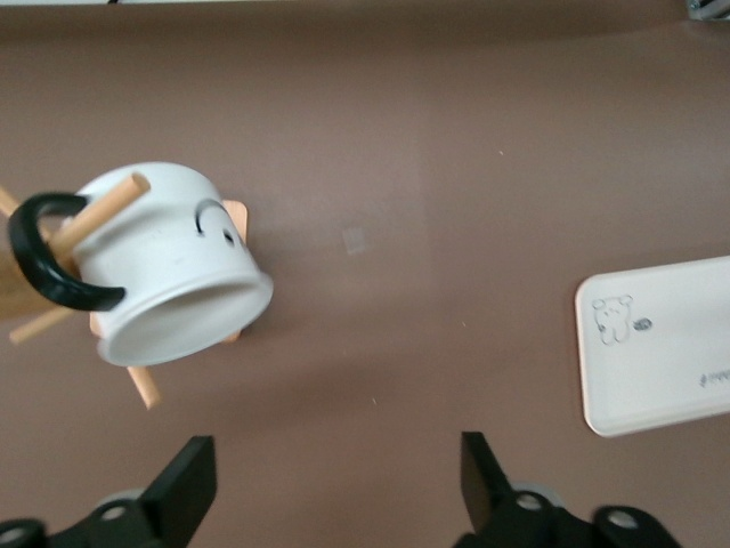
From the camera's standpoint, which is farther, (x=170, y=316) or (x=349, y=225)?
(x=349, y=225)

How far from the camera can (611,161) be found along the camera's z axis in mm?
581

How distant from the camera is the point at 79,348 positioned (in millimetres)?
486

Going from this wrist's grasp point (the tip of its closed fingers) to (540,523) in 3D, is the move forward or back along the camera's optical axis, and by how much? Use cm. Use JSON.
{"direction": "back", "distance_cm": 6.6}

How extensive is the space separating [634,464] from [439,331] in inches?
13.63

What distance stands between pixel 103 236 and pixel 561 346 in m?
0.545

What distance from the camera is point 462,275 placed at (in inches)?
21.83

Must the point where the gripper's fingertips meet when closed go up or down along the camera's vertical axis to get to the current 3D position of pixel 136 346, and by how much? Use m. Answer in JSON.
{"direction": "up", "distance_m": 0.027}

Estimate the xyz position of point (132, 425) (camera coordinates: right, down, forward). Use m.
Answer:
(-0.268, 0.166, 0.500)

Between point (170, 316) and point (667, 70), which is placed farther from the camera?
point (667, 70)

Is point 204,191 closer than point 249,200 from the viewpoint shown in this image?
Yes

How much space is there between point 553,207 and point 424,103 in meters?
0.212

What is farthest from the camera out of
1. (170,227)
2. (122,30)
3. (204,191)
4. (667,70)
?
(667,70)

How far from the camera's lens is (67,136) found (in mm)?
473

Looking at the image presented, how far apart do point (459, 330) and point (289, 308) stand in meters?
0.213

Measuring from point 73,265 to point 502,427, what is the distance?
52.3cm

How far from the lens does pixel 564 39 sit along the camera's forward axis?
560 millimetres

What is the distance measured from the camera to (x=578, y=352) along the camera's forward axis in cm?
58.7

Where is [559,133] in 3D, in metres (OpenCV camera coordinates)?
(0.246, -0.188, 0.566)

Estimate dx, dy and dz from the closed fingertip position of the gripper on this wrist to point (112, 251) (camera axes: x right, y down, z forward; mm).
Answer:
(-112, -75, 45)

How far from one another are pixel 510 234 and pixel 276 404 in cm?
35.8

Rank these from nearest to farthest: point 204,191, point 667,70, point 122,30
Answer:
point 204,191 → point 122,30 → point 667,70

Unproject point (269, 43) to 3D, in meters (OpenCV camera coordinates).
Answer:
(-0.113, -0.269, 0.502)

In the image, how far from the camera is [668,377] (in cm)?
61.1

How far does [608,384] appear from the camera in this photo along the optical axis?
595 mm

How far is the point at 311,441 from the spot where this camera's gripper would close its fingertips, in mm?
398

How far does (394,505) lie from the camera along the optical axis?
0.556m
